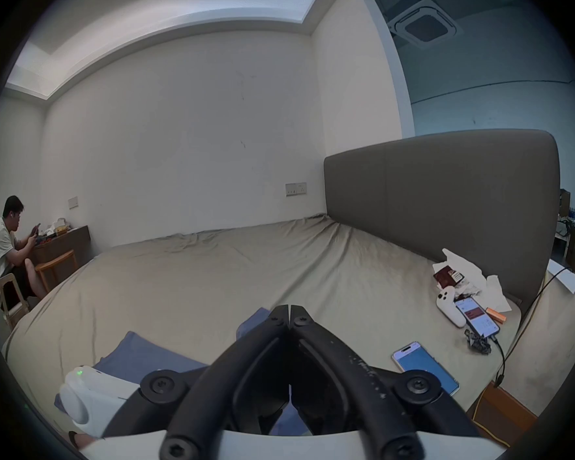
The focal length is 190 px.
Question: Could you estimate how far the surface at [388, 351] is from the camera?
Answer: 11.6 inches

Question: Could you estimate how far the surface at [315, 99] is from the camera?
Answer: 52.4 inches

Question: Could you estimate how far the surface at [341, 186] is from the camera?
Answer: 48.5 inches

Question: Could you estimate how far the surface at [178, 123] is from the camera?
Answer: 44.2 inches

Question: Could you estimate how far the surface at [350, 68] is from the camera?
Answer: 34.2 inches

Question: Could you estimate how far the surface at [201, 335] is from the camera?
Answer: 15.1 inches

